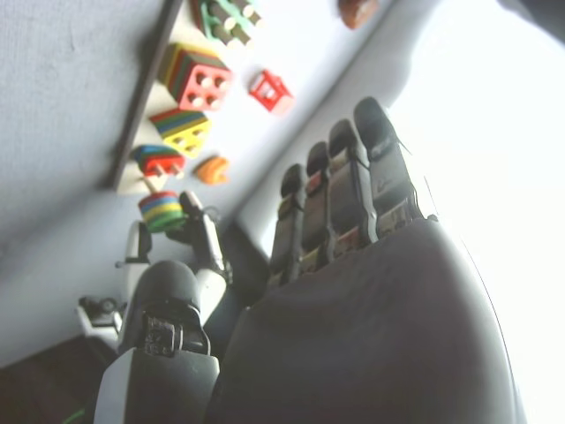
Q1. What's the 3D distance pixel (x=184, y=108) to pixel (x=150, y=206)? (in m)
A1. 0.112

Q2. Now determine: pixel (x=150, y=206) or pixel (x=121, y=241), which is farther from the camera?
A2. pixel (x=121, y=241)

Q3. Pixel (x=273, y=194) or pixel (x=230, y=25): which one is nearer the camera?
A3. pixel (x=230, y=25)

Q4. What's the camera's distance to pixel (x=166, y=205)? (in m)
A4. 0.290

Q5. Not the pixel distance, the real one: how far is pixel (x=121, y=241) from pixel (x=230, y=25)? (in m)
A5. 0.337

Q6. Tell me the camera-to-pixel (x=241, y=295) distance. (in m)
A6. 0.740

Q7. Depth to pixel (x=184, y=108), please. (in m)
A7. 0.229

